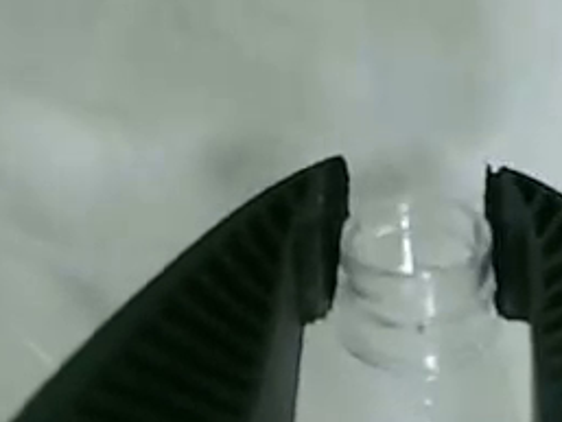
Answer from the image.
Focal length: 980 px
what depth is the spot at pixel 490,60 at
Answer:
15.9 centimeters
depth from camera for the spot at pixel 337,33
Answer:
15.9 centimeters
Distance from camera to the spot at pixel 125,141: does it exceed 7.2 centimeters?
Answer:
Yep
